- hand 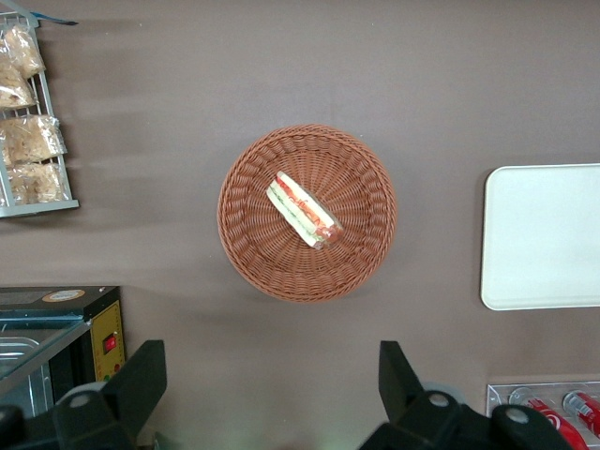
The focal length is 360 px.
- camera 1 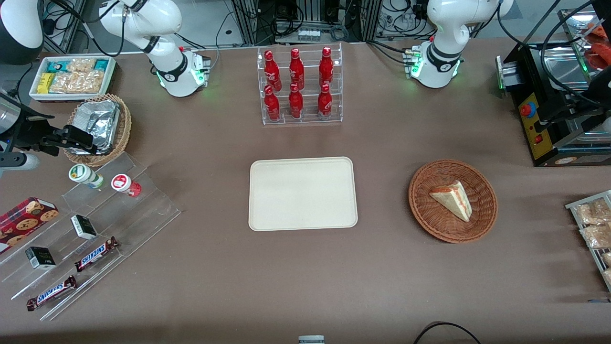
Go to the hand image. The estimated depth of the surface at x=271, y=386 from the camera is 0.67 m.
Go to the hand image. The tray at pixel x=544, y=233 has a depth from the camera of 0.63 m.
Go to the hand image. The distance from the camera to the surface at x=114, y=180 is 0.61 m.
